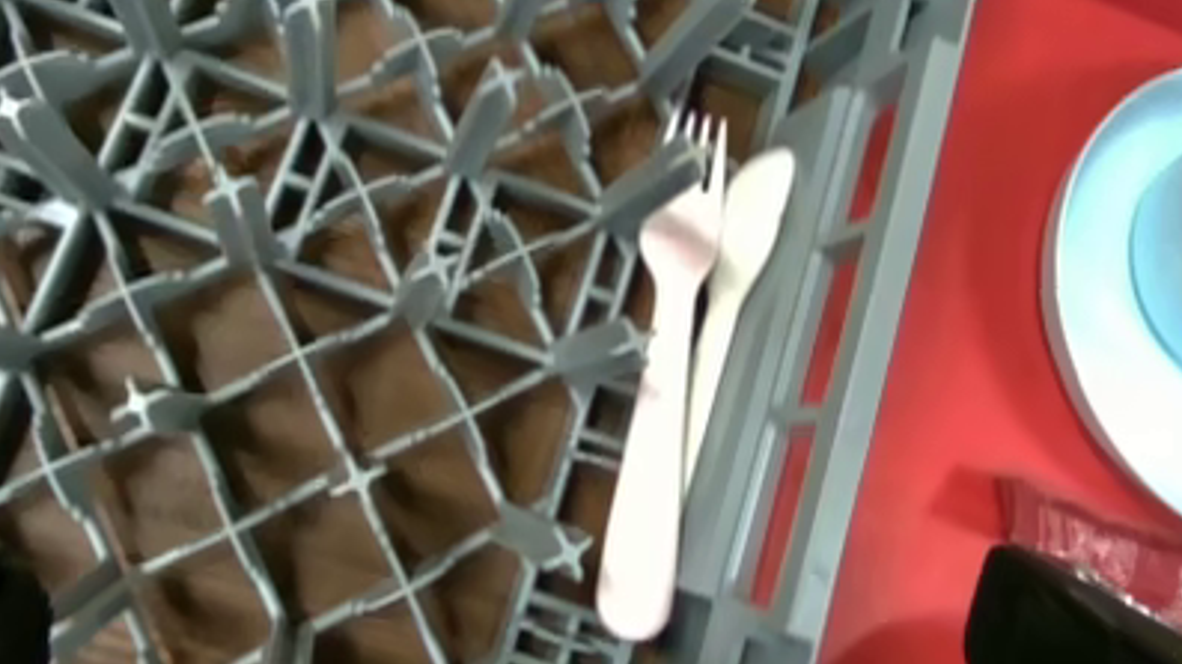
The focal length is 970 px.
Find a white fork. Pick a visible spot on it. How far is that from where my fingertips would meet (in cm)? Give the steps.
Where the fingertips would meet: pixel (497, 598), depth ~ 9.5 cm
White fork: pixel (680, 227), depth ~ 30.5 cm
Ahead = object depth - fingertip depth = 30.5 - 9.5 = 21.0 cm
Right of the fingertips ~ 5.5 cm
Down from the fingertips ~ -4.3 cm
Distance = sqrt(ahead**2 + right**2 + down**2) = sqrt(21.0**2 + 5.5**2 + (-4.3)**2) = 22.1 cm
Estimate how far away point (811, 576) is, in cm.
22.7
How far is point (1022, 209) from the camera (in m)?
0.37
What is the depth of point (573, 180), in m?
0.33
